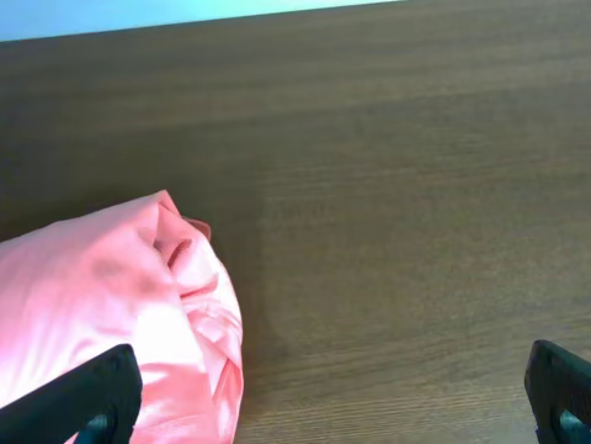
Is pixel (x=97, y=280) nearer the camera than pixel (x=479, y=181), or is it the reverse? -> Pixel (x=97, y=280).
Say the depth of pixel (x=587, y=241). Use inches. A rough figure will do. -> Approx. 13 inches.
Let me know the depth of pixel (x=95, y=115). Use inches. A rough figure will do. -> Approx. 18 inches.
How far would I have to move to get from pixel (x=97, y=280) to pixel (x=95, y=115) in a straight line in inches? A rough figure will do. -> Approx. 10 inches.
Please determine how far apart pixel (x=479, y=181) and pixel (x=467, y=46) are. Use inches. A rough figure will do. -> Approx. 7 inches.
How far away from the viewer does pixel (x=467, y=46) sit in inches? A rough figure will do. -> Approx. 17 inches.
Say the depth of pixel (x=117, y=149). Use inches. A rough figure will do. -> Approx. 17 inches.
